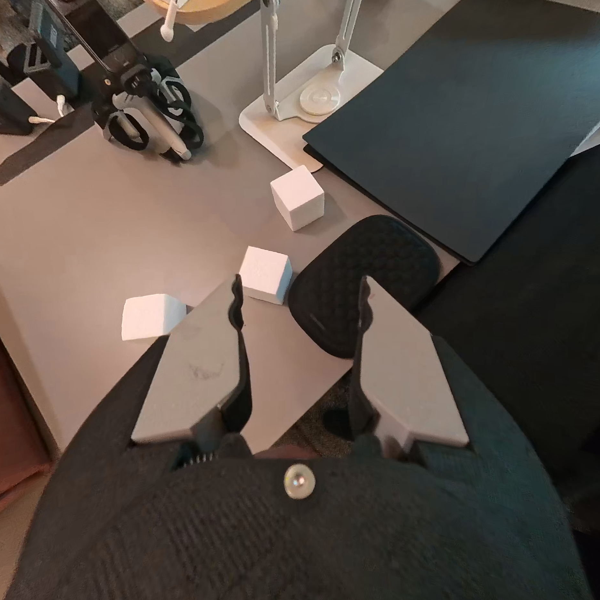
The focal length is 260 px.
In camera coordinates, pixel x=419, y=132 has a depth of 36.5 cm.
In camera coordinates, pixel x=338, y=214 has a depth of 35.7 cm.
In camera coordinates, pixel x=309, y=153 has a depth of 38.1 cm.
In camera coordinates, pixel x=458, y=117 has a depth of 36.4 cm.
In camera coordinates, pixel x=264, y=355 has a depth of 31.5 cm.
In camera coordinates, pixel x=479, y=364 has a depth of 17.9 cm.
